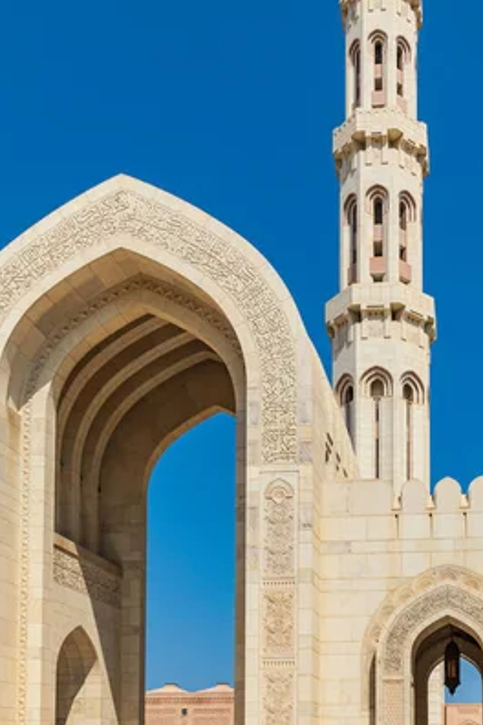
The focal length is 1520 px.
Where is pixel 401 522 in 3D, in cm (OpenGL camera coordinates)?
(209, -209, -1987)

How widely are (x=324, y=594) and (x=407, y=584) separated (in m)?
1.07

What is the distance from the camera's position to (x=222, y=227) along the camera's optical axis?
1989 cm

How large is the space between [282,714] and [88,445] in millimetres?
6690

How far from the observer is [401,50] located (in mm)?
32758

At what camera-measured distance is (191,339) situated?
23.0 meters

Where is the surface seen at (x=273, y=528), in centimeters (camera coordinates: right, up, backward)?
(40, -207, -1902)

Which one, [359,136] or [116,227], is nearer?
[116,227]

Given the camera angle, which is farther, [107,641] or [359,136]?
[359,136]

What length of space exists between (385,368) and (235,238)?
11.2m

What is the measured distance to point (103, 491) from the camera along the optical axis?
79.9 ft

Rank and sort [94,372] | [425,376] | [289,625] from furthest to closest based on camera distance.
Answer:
[425,376] > [94,372] > [289,625]

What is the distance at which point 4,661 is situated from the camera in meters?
19.3

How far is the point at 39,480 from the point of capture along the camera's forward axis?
20177 mm

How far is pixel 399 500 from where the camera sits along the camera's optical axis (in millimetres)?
20094

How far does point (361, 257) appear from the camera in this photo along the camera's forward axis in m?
31.2

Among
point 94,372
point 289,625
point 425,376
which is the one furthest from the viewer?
point 425,376

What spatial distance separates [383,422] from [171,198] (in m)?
11.9

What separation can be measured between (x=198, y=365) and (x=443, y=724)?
943 inches

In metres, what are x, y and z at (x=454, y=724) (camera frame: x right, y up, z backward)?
(7.02, -11.90, -50.15)

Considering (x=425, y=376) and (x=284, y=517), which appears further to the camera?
(x=425, y=376)

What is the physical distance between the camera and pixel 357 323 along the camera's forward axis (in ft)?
101

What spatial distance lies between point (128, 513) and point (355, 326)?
8280 millimetres
